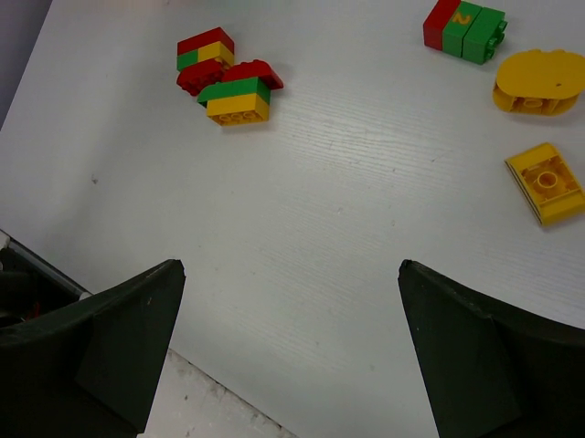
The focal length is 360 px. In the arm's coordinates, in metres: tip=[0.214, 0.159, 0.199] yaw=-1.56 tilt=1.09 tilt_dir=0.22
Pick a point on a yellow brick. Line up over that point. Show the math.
Yellow brick: pixel (216, 50)
Spot straight below the gripper: (378, 278)
Error right in the image ≈ -0.164 m
Error up in the image ≈ 0.263 m
Image right, in the arm's axes = (cos(yaw), sin(yaw)) = (cos(-1.56), sin(-1.56)) = (0.011, -1.000)
Image up, in the arm's axes = (-sin(yaw), cos(yaw)) = (1.000, 0.011)
Move = error right * image right + error up * image up = -0.164 * (0.011, -1.000) + 0.263 * (1.000, 0.011) = (0.261, 0.167) m
New position = tip + move = (0.214, 0.159) + (0.261, 0.167) = (0.475, 0.326) m
Distance to move = sqrt(0.261^2 + 0.167^2) = 0.310 m
Lined up before the move (within 0.02 m)? 0.310 >= 0.02, so no
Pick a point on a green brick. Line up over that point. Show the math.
Green brick: pixel (484, 36)
Spot straight below the gripper: (378, 278)
Error right in the image ≈ 0.105 m
Error up in the image ≈ 0.197 m
Image right, in the arm's axes = (cos(yaw), sin(yaw)) = (cos(-1.56), sin(-1.56)) = (0.011, -1.000)
Image up, in the arm's axes = (-sin(yaw), cos(yaw)) = (1.000, 0.011)
Move = error right * image right + error up * image up = 0.105 * (0.011, -1.000) + 0.197 * (1.000, 0.011) = (0.198, -0.103) m
New position = tip + move = (0.214, 0.159) + (0.198, -0.103) = (0.412, 0.056) m
Distance to move = sqrt(0.198^2 + (-0.103)^2) = 0.223 m
Lined up before the move (within 0.02 m)? 0.223 >= 0.02, so no
